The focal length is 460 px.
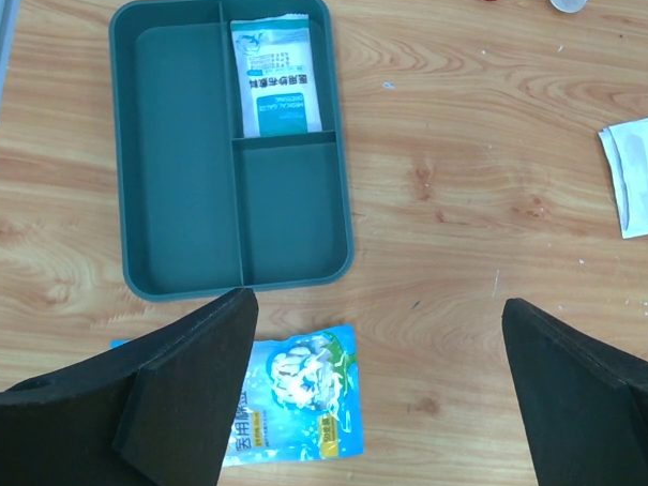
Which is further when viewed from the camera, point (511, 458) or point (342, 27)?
point (342, 27)

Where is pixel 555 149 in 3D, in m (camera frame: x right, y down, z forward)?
(0.184, -0.075, 0.347)

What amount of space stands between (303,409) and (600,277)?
0.245 metres

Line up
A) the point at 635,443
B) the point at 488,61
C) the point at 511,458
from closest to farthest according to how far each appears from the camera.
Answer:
the point at 635,443
the point at 511,458
the point at 488,61

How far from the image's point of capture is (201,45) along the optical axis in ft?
1.210

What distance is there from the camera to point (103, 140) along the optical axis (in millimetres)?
368

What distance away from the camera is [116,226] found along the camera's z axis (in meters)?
0.361

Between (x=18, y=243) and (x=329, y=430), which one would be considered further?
(x=18, y=243)

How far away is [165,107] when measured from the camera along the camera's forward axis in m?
0.365

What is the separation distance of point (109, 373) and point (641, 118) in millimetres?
412

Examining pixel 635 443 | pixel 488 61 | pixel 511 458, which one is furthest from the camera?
pixel 488 61

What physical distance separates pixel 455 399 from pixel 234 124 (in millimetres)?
262

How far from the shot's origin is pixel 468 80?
1.169 ft

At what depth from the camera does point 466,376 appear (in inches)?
13.17

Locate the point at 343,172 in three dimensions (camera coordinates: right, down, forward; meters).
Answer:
(0.015, -0.049, 0.328)

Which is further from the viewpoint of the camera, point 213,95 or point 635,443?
point 213,95

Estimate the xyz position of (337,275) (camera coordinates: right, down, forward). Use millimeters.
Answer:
(11, 23, 321)

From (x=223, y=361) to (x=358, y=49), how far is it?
1.009 ft

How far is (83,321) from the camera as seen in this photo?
1.166ft

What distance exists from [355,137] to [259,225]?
0.324ft

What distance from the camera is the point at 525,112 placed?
0.351 m

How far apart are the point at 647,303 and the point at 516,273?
0.107 metres

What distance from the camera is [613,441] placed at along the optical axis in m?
0.072
